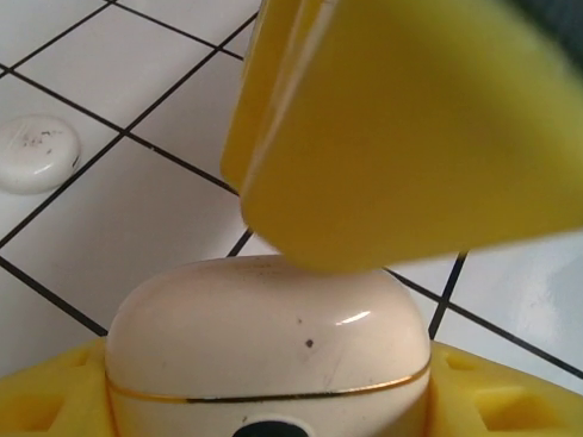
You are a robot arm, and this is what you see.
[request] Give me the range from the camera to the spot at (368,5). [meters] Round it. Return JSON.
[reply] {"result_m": 0.04}
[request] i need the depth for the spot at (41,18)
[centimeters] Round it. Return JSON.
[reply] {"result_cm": 33}
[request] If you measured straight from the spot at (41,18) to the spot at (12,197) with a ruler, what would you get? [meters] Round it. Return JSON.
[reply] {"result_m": 0.17}
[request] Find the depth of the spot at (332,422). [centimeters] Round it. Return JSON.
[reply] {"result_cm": 7}
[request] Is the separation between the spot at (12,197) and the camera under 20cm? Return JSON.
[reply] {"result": false}
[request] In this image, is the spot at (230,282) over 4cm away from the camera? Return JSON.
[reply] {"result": true}
